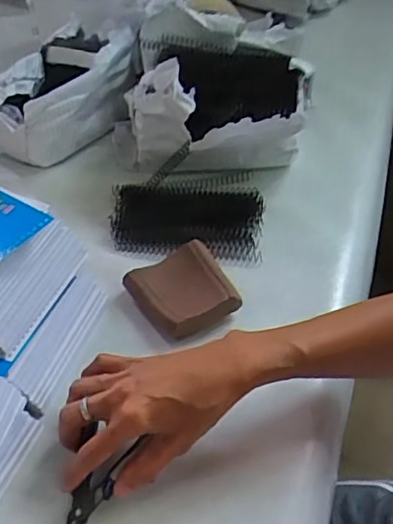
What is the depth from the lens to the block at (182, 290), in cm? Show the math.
Edge pixels: (161, 260), (207, 329)
Physical size across the line of sight ≈ 7.9 cm
Apparent size = √((207 - 161)² + (329 - 260)²) = 83 px
Focal length ≈ 580 px
Distance from the camera = focal length · physical size / apparent size = 580 · 7.9 / 83 = 55.2 cm
